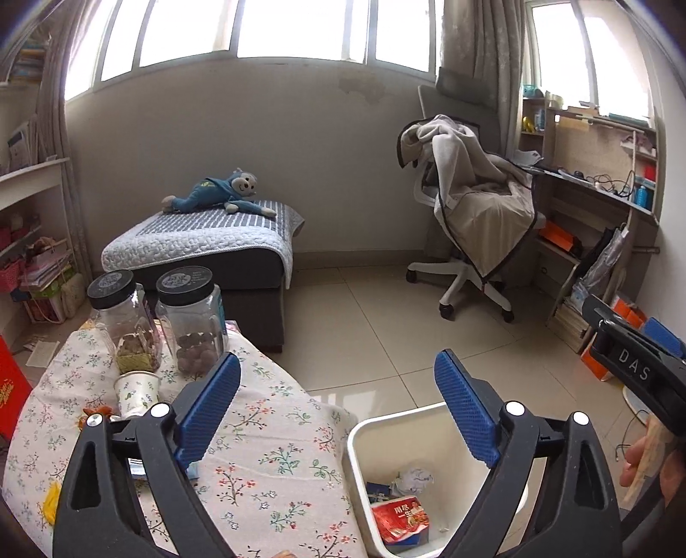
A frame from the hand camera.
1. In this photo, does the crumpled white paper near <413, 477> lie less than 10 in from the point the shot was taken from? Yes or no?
no
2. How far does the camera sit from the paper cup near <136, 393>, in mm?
roughly 266 mm
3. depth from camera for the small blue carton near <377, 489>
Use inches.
roughly 16.3 in
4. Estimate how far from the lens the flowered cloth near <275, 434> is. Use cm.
roughly 30.7 cm
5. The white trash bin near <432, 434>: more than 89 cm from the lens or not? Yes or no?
no
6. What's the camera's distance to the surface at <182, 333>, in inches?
roughly 13.4 in
